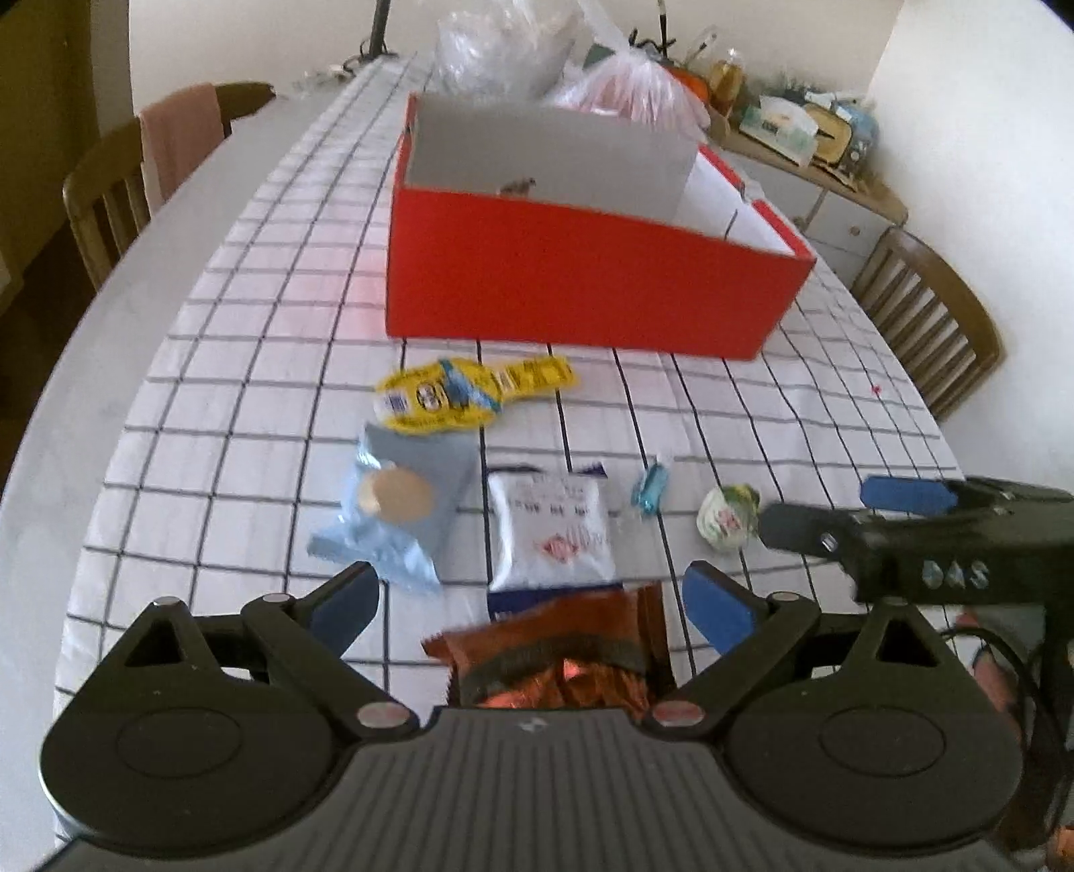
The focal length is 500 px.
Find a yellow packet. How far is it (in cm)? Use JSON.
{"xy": [453, 392], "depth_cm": 27.2}
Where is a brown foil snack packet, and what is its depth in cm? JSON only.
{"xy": [583, 649], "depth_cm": 16.6}
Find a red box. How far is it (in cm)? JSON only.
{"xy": [636, 243], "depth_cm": 25.7}
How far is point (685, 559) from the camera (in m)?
0.251
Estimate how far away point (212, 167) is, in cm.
41.3
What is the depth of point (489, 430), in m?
0.274
